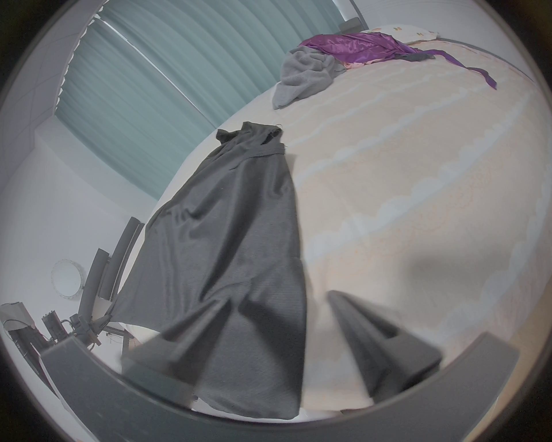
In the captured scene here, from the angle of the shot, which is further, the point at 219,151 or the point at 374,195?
the point at 219,151

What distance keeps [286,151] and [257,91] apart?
5.101 feet

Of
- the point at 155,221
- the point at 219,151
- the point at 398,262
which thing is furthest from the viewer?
the point at 155,221

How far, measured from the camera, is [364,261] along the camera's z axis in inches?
3.06

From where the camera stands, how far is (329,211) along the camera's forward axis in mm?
109

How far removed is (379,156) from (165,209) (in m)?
0.544

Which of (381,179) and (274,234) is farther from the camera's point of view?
(274,234)

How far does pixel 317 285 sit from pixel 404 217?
70 millimetres

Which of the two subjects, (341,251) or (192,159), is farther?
(192,159)

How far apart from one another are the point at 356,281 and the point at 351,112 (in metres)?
0.208

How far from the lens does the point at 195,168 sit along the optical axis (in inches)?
20.79

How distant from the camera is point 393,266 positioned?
2.64 inches

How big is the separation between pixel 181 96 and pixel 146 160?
3.382ft

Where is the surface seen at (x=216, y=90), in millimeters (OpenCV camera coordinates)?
(-582, -1282, 1113)

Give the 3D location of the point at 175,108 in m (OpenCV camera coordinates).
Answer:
(-1.077, -1.199, 1.162)

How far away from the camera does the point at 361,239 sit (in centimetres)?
8.5

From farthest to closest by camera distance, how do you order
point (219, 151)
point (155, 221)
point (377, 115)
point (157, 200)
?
point (157, 200) → point (155, 221) → point (219, 151) → point (377, 115)

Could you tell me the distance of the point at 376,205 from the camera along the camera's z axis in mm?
90

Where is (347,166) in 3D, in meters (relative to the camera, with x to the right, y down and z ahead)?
(0.064, -0.049, 0.121)

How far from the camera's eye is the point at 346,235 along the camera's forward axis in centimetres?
9.2

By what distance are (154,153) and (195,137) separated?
658 mm

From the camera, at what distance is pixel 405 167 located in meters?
0.088

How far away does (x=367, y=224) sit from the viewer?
87 mm
